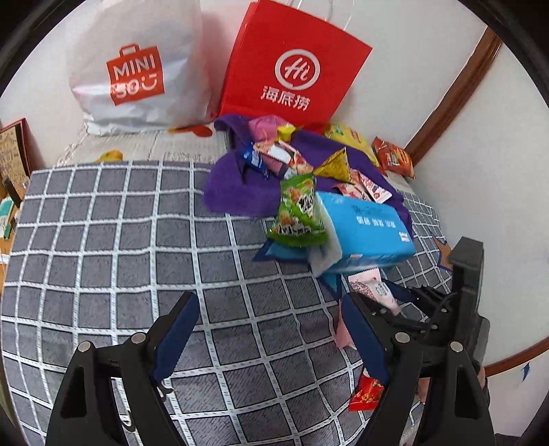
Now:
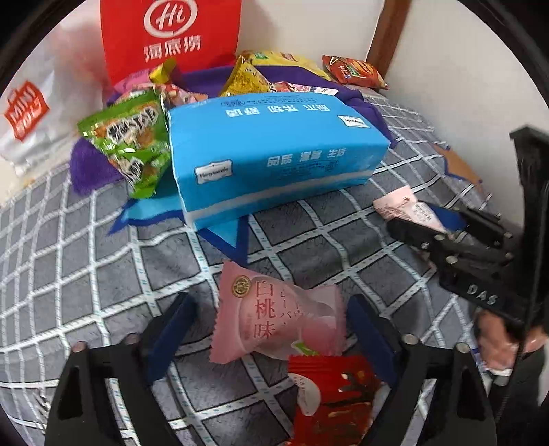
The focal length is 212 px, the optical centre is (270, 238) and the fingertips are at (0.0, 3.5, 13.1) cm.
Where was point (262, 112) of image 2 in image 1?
[371, 224]
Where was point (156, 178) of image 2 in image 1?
[307, 239]
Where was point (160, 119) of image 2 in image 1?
[315, 198]
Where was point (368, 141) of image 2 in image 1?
[409, 251]
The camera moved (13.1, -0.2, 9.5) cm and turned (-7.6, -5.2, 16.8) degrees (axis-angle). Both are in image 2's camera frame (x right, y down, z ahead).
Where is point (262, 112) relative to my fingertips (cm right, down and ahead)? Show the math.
Match in image 1: (371, 224)
Lens distortion: too large to triangulate
Estimated depth ≈ 12.1 cm
Right of the camera ≈ -0.5 cm
Down from the camera ≈ -8.3 cm
From the fingertips = (right, down, depth) - fingertips = (-0.5, -8.3, 12.1) - (0.0, 3.5, 13.1) = (-0.5, -11.8, -1.0) cm
Between the fingers? no
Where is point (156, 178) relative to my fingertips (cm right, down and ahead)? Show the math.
Match in image 1: (307, 239)
Lens distortion: too large to triangulate
Estimated depth ≈ 11.9 cm
Right of the camera ≈ -7.5 cm
Down from the camera ≈ -3.9 cm
From the fingertips = (right, down, depth) - fingertips = (-7.5, -3.9, 11.9) - (0.0, 3.5, 13.1) = (-7.5, -7.4, -1.2) cm
Between the fingers? no
